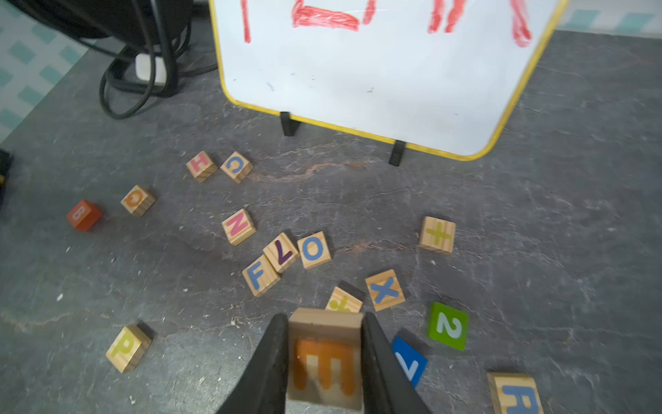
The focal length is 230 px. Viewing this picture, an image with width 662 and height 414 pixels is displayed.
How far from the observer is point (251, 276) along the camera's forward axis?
0.251 metres

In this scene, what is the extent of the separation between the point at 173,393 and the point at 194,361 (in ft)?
0.103

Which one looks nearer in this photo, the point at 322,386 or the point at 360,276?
the point at 322,386

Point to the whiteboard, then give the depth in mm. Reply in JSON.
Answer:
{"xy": [358, 82], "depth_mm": 262}

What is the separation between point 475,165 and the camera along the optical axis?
0.900 ft

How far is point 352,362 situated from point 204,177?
1.018 feet

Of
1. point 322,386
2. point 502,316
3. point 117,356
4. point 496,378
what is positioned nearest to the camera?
point 322,386

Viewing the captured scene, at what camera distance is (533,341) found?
8.12 inches

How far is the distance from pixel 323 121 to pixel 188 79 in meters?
0.289

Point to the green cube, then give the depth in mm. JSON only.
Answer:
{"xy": [448, 325], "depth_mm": 206}

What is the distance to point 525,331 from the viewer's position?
210 millimetres

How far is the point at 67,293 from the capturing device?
293 mm

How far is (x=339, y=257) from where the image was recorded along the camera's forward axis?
0.258 metres

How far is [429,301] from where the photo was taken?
0.229 m

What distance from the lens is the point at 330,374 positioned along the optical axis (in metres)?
0.086

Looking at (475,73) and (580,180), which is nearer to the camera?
(475,73)

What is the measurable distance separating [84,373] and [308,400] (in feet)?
1.064

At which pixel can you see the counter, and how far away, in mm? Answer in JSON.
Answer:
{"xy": [537, 268], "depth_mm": 227}

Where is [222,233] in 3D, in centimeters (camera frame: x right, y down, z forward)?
(-12.9, 3.8, 29.2)

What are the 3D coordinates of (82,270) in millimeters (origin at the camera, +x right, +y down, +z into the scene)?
(-317, 86, 301)
